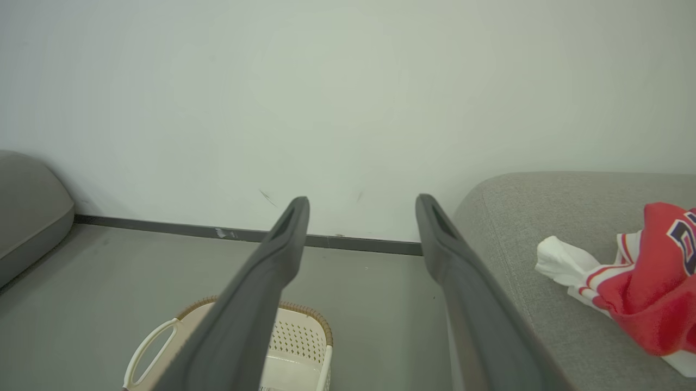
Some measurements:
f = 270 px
Question: What's the camera depth reading for the surface at x=439, y=358? [centimetres] Number only.
Answer: 50.5

Question: Looking at this photo, what's the depth of the surface at x=105, y=53? [centimetres] Number only.
Answer: 55.6

Question: Can you tell how far the surface at x=414, y=263 is from the camera? [centimetres] Number only.
Answer: 69.3

